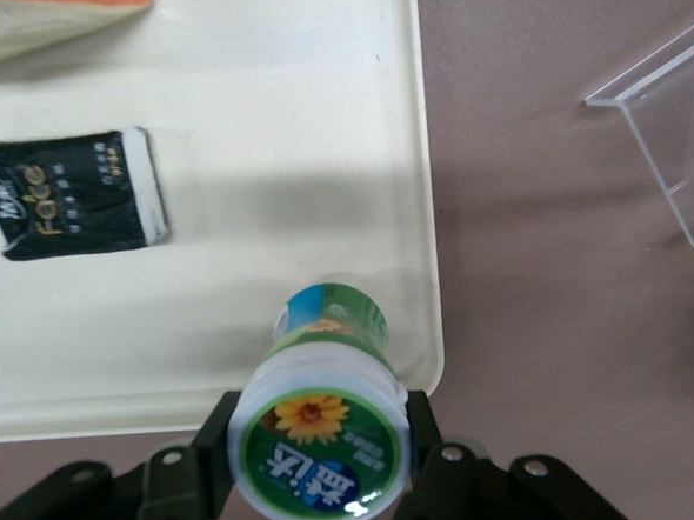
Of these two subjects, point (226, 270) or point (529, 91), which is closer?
point (529, 91)

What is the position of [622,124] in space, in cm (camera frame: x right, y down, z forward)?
(12.7, -6.3, 20.4)

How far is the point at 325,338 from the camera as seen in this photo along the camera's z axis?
0.148 m

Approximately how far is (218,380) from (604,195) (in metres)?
0.226

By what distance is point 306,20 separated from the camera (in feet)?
0.652

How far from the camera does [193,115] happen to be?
0.705ft

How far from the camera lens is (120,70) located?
0.210 meters

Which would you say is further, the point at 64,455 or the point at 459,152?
the point at 64,455

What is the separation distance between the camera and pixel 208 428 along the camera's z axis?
122 mm

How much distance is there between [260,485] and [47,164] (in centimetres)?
16.3

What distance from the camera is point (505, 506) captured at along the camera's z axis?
0.310ft

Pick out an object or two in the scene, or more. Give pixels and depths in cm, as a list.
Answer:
- green gum [321,441]: 13.1 cm

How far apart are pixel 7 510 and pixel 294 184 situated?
6.39 inches

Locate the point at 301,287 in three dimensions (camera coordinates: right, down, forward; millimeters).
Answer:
(-24, 14, 239)

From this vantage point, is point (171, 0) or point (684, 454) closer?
point (171, 0)

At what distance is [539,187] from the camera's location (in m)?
0.216

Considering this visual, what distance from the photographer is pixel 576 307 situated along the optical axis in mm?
234

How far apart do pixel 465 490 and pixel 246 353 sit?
0.592 feet
